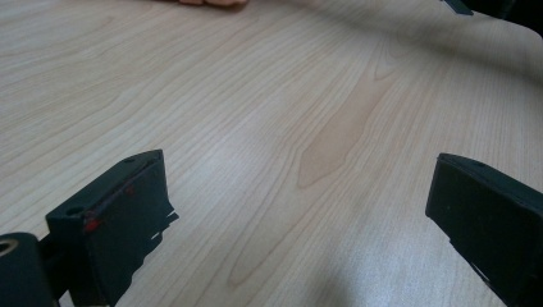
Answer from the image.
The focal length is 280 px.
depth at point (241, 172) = 14.9 cm
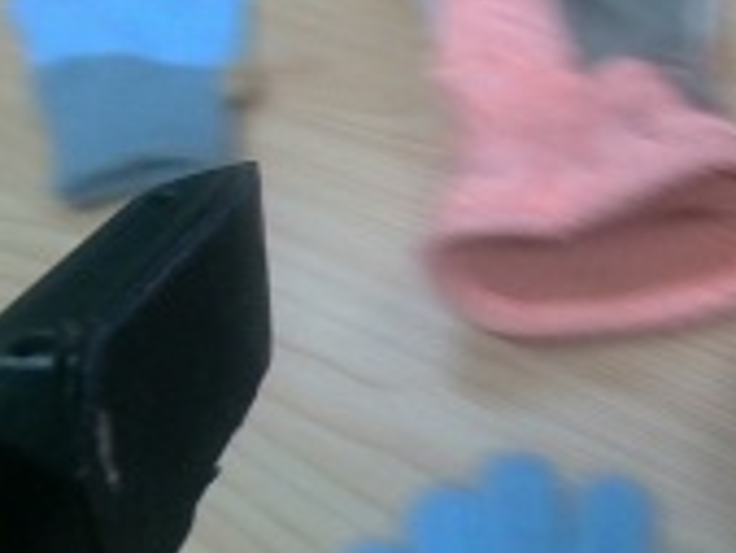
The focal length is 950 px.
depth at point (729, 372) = 24.4 cm
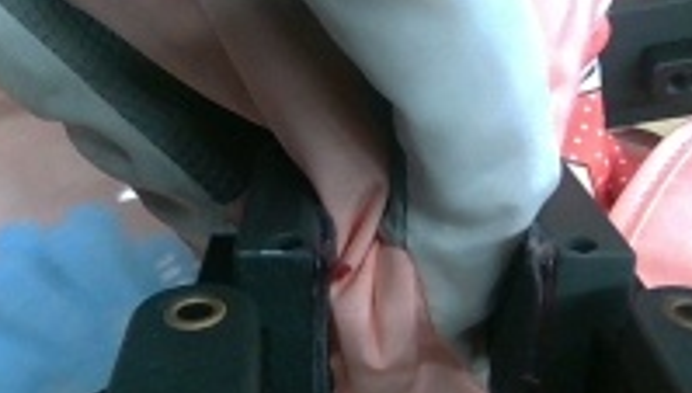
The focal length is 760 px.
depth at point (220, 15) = 8.3 cm
